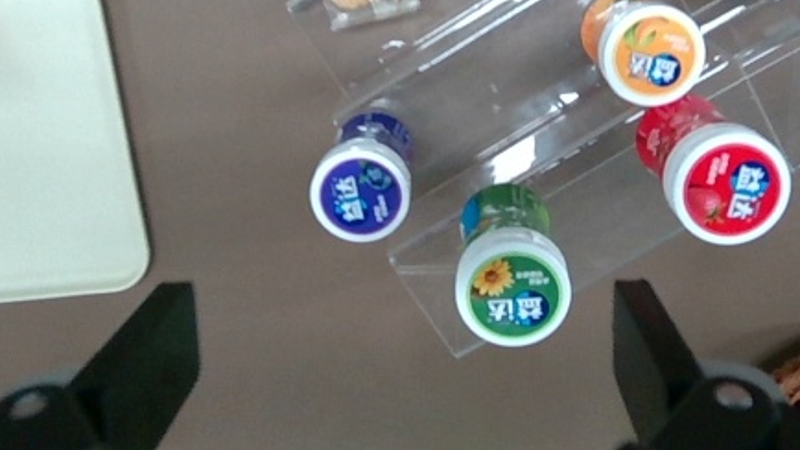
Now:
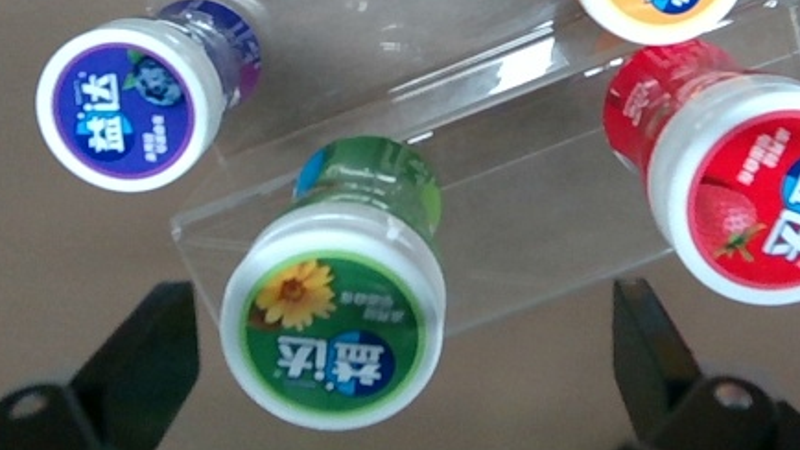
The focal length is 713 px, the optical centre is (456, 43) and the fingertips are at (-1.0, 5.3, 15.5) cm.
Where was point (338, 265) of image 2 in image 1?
[512, 259]
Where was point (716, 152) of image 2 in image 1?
[693, 170]
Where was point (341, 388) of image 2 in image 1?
[523, 322]
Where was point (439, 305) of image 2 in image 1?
[565, 271]
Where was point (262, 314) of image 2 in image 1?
[477, 291]
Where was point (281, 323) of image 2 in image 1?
[487, 294]
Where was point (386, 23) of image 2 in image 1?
[487, 103]
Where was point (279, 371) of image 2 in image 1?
[490, 319]
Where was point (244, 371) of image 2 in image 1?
[473, 322]
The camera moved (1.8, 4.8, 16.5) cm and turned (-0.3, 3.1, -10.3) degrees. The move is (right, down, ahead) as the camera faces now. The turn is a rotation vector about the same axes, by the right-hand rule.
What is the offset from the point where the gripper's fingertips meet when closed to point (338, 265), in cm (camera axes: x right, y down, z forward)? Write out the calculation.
In image 1: (512, 259)
Lens distortion: small
Without the rotation = (512, 259) rotated by (0.3, -3.1, 10.3) degrees = (434, 258)
Disparity in x = 434 - 338 = 96 px
Pixels from centre = 434 - 456 = -22 px
Depth = (focal length * move right - pixels from centre * move ahead) / disparity = (713 * 1.8 - (-22) * 16.5) / 96 = (1283.4 - (-363)) / 96 = 1646.4 / 96 = 17.2 cm
Right of the camera = (x - centre x) * depth / focal length = (338 - 456) * 17.2 / 713 = -2.8 cm
Down from the camera = (y - centre y) * depth / focal length = (265 - 43) * 17.2 / 713 = 5.4 cm
From the fingertips = (right, down, depth) - fingertips = (-2.8, 5.4, 17.2) - (-1.0, 5.3, 15.5) = (-1.8, 0.1, 1.7) cm
Is that point where the fingertips would close? no
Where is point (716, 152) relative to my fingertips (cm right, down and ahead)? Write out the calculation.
In image 1: (693, 170)
Lens distortion: small
Without the rotation = (693, 170) rotated by (0.3, -3.1, 10.3) degrees = (625, 200)
Disparity in x = 625 - 716 = -91 px
Pixels from centre = 625 - 456 = 169 px
Depth = (focal length * move right - pixels from centre * move ahead) / disparity = (713 * 1.8 - 169 * 16.5) / (-91) = (1283.4 - 2788.5) / (-91) = -1505.1 / (-91) = 16.5 cm
Right of the camera = (x - centre x) * depth / focal length = (716 - 456) * 16.5 / 713 = 6.0 cm
Down from the camera = (y - centre y) * depth / focal length = (152 - 43) * 16.5 / 713 = 2.5 cm
From the fingertips = (right, down, depth) - fingertips = (6.0, 2.5, 16.5) - (-1.0, 5.3, 15.5) = (7.0, -2.8, 1.0) cm
Is that point where the fingertips would close? no
